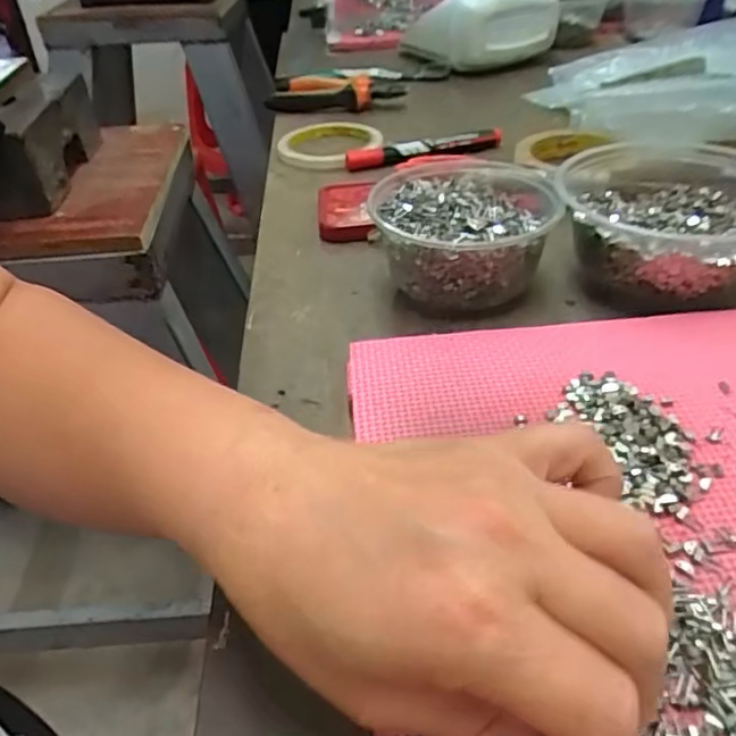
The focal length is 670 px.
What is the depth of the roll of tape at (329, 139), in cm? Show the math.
Edges: (276, 151), (383, 140)
Actual size across the line of sight ≈ 10.3 cm
Apparent size = √((383 - 276)² + (151 - 140)²) = 108 px
Depth = focal length × actual size / apparent size = 670 × 10.3 / 108 = 63.9 cm
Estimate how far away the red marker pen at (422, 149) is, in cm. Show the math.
Edges: (345, 162), (501, 137)
Actual size across the line of sight ≈ 14.3 cm
Apparent size = √((501 - 345)² + (162 - 137)²) = 158 px
Depth = focal length × actual size / apparent size = 670 × 14.3 / 158 = 60.6 cm
